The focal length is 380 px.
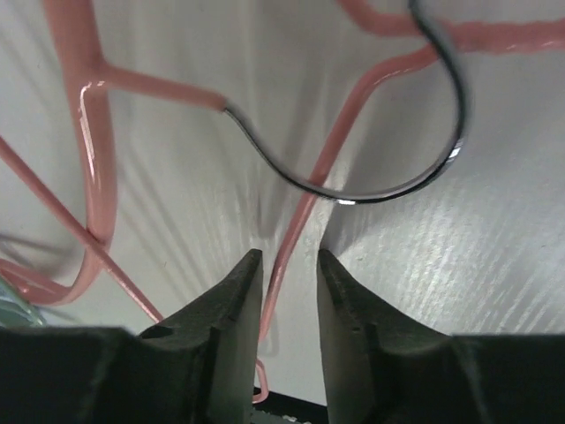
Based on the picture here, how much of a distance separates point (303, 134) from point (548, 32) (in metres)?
0.062

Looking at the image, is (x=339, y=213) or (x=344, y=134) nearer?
(x=344, y=134)

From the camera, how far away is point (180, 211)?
155 mm

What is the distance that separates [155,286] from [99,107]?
10.9cm

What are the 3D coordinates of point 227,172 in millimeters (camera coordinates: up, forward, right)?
(13, 132, -19)

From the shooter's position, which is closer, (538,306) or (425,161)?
(425,161)

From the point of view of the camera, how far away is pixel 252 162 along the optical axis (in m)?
0.125

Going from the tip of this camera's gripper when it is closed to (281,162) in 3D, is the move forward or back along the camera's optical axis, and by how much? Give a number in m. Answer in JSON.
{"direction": "back", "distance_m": 0.028}

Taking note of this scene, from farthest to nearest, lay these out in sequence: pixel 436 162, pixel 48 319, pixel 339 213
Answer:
pixel 48 319
pixel 339 213
pixel 436 162

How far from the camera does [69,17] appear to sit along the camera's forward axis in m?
0.107

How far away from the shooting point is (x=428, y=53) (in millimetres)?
87

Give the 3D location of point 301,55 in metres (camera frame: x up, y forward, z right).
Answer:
(0.040, 0.096, 0.005)

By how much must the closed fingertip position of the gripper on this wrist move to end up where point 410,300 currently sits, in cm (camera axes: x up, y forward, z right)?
(-1.9, 0.4, 4.9)

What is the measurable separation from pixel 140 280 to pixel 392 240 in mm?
139

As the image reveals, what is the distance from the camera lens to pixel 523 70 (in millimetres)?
83

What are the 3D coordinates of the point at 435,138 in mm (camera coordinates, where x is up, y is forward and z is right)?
(20, 101, 41)

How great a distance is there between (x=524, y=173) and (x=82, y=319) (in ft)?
0.924

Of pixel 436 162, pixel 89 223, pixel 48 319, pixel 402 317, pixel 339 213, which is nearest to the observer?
pixel 402 317

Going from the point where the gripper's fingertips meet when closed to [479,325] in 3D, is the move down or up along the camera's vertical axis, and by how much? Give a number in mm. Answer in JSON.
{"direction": "down", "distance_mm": 29}

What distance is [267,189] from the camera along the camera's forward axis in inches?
5.20

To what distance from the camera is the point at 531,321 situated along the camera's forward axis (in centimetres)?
14.1

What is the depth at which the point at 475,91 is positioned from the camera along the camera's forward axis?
0.089m

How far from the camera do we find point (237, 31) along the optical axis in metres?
0.096

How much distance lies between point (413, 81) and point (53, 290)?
233 mm

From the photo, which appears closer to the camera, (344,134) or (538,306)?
(344,134)

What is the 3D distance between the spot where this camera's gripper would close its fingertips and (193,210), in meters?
0.042

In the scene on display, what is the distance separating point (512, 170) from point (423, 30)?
0.046m
